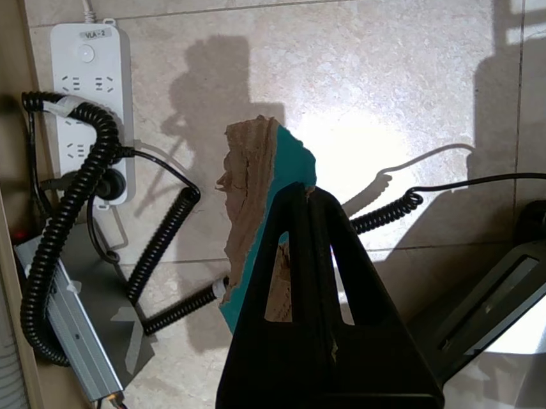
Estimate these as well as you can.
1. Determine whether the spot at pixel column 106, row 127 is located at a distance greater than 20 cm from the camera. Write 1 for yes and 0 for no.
1
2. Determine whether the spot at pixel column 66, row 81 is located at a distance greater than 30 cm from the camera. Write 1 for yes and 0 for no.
1
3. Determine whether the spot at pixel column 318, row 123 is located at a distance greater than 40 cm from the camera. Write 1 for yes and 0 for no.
1
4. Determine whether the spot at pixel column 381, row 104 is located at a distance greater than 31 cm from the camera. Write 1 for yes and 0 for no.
1
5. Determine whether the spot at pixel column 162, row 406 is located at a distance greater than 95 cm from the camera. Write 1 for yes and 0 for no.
0
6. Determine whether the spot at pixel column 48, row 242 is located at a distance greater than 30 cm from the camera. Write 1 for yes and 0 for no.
1
